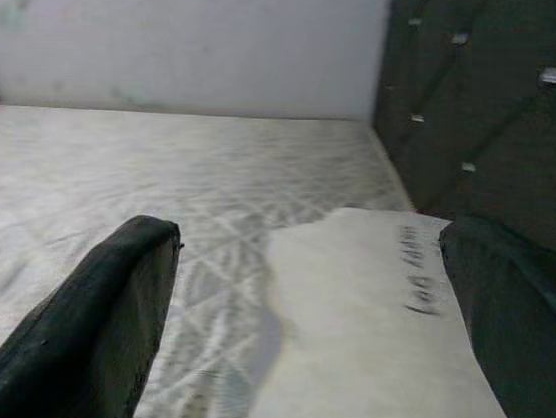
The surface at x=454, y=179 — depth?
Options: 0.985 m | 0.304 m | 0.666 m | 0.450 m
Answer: 0.666 m
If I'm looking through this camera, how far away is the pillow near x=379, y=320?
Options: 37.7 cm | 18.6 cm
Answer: 37.7 cm
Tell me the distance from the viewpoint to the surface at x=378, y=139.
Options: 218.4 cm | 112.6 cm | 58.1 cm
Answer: 112.6 cm
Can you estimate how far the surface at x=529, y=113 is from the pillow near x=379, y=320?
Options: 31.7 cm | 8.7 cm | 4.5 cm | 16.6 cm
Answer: 31.7 cm
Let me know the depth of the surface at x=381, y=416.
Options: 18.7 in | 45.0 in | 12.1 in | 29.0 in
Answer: 12.1 in
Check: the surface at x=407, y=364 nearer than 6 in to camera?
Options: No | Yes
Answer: No
